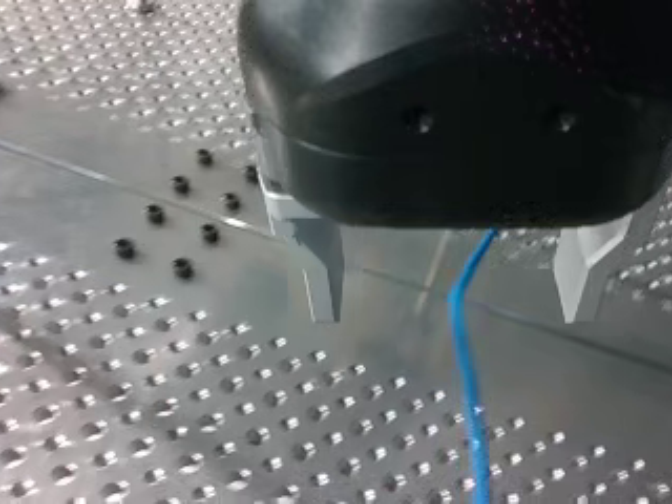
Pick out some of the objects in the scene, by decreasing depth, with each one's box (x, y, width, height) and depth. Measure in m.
1. small black screw: [172, 176, 19, 19], 0.368 m
2. small black screw: [220, 193, 22, 19], 0.368 m
3. small black screw: [145, 204, 21, 21], 0.344 m
4. small black screw: [202, 225, 18, 21], 0.344 m
5. small black screw: [113, 237, 23, 23], 0.321 m
6. small black screw: [172, 258, 23, 21], 0.320 m
7. blue cable: [447, 229, 51, 275], 0.307 m

